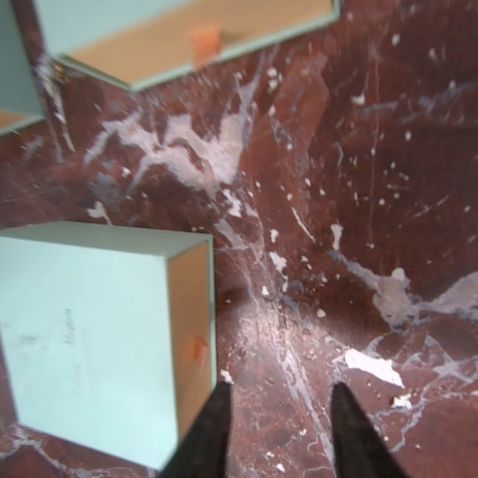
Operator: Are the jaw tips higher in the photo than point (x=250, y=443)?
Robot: yes
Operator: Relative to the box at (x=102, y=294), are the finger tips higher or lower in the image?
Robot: lower
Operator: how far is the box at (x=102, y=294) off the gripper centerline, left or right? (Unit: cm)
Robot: left: 7.2 centimeters
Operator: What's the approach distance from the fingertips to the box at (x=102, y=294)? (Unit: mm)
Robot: around 25 millimeters
